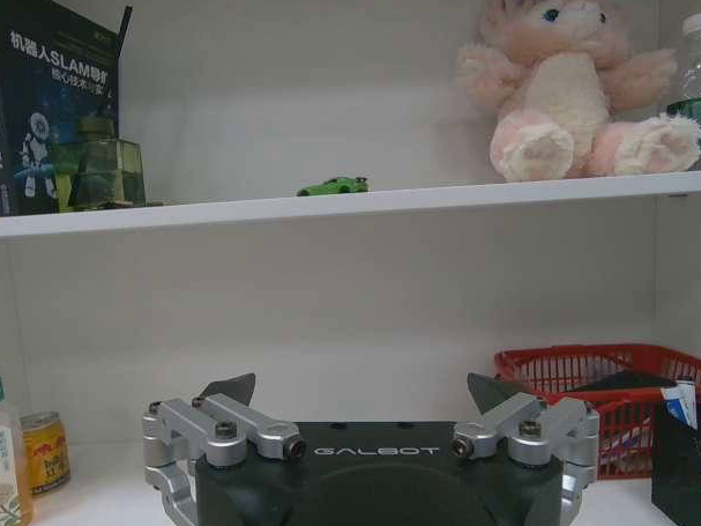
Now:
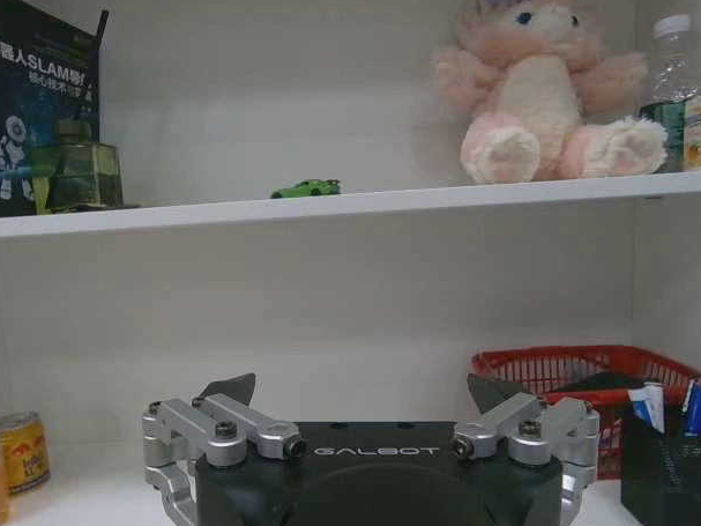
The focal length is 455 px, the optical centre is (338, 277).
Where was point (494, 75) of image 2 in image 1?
[521, 73]
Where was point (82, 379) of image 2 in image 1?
[100, 379]
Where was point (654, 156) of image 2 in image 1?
[688, 153]
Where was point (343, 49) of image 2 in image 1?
[365, 46]
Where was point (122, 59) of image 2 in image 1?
[142, 56]
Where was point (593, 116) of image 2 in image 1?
[621, 113]
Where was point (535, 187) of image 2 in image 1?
[570, 185]
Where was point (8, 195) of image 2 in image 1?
[32, 193]
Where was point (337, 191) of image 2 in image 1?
[366, 188]
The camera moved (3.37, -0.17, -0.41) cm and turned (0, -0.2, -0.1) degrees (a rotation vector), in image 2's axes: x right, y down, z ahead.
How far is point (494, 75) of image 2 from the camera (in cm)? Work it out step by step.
Same point in image 1: (521, 73)
Lens distortion: small
Corrected for the turn = (521, 73) rotated by (0, 0.2, 0.1) degrees = (523, 73)
Shift in x = 523 − 494 = 29 px
Pixels from centre = 523 − 338 = 185 px
Depth = (focal length × move right − pixels from centre × move ahead) / shift = (455 × 3.37 − 185 × (-0.41)) / 29 = (1533.35 − (-75.85)) / 29 = 1609.2 / 29 = 55.5 cm
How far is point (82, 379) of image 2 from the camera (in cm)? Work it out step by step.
Same point in image 1: (100, 379)
Lens distortion: small
Corrected for the turn = (100, 379) rotated by (0, 0.2, 0.1) degrees = (102, 378)
Shift in x = 102 − 82 = 20 px
Pixels from centre = 102 − 338 = -236 px
Depth = (focal length × move right − pixels from centre × move ahead) / shift = (455 × 3.37 − (-236) × (-0.41)) / 20 = (1533.35 − 96.76) / 20 = 1436.59 / 20 = 71.8 cm
